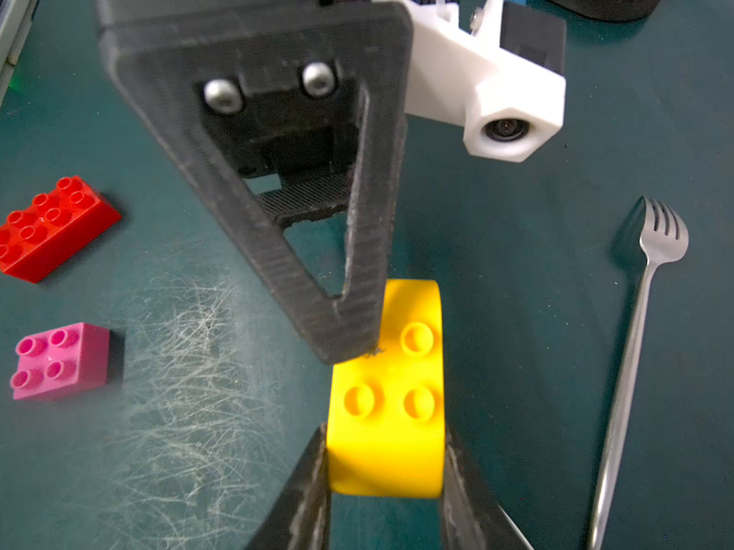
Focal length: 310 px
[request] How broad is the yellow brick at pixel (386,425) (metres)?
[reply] That'd be about 0.032 m.
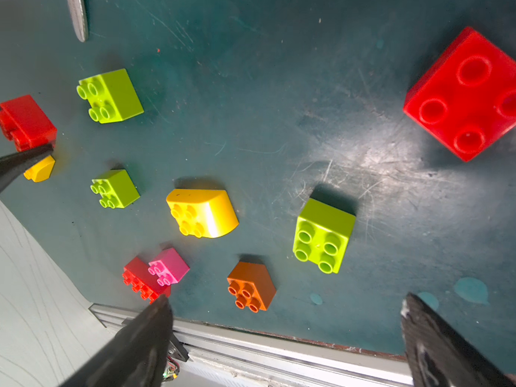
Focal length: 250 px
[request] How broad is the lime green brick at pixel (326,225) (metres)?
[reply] That'd be about 0.030 m.
